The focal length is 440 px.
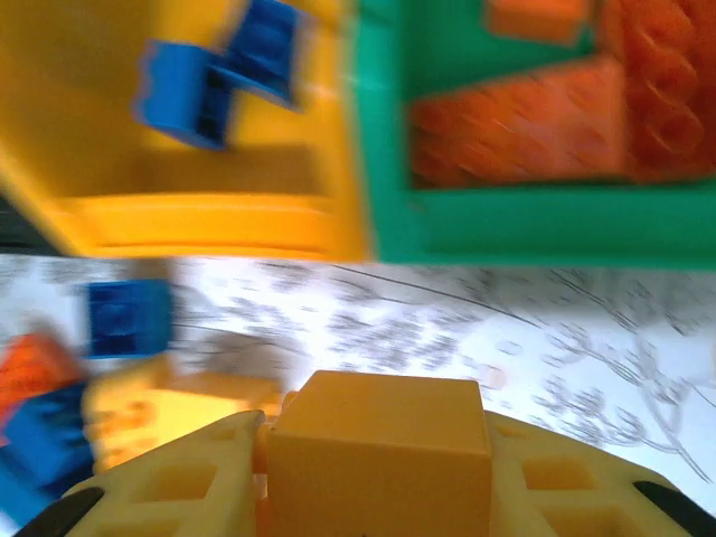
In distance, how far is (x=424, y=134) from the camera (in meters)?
0.149

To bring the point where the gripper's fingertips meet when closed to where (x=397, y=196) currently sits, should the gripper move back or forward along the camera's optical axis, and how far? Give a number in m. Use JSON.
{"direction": "forward", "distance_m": 0.029}

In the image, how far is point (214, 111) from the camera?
17.3cm

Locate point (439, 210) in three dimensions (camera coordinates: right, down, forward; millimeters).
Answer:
(23, -17, 127)

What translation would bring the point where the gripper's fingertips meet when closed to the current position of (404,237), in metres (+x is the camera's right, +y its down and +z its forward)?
(0.012, -0.045, 0.041)

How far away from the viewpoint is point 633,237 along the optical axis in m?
0.124

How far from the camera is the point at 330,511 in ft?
0.244

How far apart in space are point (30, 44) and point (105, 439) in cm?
15.1

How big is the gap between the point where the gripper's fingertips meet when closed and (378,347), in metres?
0.085

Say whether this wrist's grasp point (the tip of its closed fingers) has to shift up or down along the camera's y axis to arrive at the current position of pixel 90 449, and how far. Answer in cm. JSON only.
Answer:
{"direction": "down", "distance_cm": 4.1}

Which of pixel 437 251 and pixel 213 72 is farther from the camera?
pixel 213 72

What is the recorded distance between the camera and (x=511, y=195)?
0.399 ft

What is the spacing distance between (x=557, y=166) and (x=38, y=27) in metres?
0.174

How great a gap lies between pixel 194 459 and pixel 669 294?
6.44 inches

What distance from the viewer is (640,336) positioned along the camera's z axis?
157 millimetres

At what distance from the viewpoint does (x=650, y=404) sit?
0.156 meters

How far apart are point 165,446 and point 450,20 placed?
172 millimetres

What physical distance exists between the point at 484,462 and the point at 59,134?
17.0 centimetres

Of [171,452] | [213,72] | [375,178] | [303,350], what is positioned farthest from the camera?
[303,350]

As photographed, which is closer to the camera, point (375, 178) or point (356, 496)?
point (356, 496)

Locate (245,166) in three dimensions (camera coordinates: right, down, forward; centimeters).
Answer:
(-5.0, -4.4, 18.7)

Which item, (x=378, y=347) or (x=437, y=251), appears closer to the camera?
(x=437, y=251)

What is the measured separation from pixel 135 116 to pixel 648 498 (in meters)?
0.210

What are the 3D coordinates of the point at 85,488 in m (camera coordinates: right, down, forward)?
(-0.040, 0.032, 0.063)

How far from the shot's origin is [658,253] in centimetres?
12.6

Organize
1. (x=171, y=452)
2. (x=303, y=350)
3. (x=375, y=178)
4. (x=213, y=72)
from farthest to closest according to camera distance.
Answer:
(x=303, y=350), (x=213, y=72), (x=375, y=178), (x=171, y=452)

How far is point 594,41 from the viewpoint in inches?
6.08
